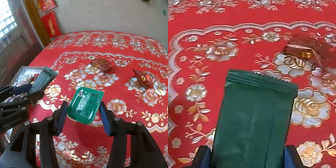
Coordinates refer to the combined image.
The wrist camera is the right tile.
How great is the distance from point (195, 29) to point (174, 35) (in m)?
0.038

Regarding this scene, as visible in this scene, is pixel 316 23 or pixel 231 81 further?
pixel 316 23

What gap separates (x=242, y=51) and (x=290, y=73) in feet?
0.263

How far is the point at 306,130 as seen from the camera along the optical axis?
0.219m

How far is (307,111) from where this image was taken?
23.5cm

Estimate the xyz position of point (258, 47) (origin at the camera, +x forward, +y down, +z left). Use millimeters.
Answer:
(305, -57, -10)

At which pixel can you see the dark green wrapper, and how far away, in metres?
[254,139], 0.120 metres

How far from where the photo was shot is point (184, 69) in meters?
0.272

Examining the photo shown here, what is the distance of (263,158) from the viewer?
0.114 meters

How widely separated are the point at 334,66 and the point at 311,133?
0.122m

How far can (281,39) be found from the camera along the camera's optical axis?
319mm

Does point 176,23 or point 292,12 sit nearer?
point 176,23

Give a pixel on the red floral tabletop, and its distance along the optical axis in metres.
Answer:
(236, 13), 0.367 metres

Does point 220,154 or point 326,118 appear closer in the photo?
point 220,154

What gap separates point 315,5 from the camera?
0.404 meters

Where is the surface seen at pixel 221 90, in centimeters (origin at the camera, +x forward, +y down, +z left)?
(25.0, 0.8, 3.8)

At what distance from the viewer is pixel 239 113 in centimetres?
12.9

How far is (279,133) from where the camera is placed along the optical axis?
0.399 feet

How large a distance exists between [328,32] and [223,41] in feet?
0.627
